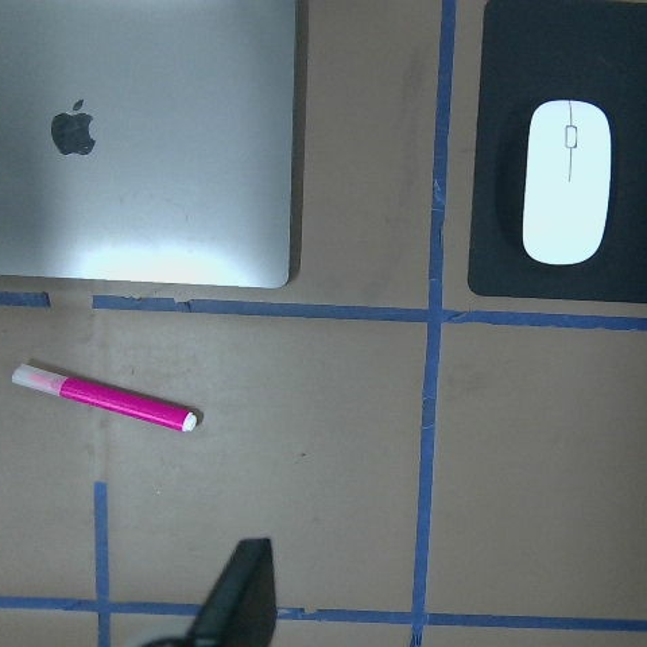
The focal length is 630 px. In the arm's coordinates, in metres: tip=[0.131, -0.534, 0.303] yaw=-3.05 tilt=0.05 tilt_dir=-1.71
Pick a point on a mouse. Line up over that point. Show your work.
Mouse: at (568, 169)
Where the gripper would land: (426, 375)
Gap right in the image ≈ 0.099 m
Gap up in the image ≈ 0.145 m
Image right, in the arm's axes = (cos(yaw), sin(yaw)) = (cos(-3.05), sin(-3.05)) = (-0.996, -0.091)
Image up, in the arm's axes = (-sin(yaw), cos(yaw)) = (0.091, -0.996)
Move = gap right × image right + gap up × image up = 0.099 × (-0.996, -0.091) + 0.145 × (0.091, -0.996) = (-0.085, -0.153) m
Goal = tip + move = (0.131, -0.534) + (-0.085, -0.153) = (0.046, -0.687) m
Distance to move = √((-0.085)² + (-0.153)²) = 0.175 m
Lined up to begin with (within 0.02 m)? 0.175 ≥ 0.02, so no
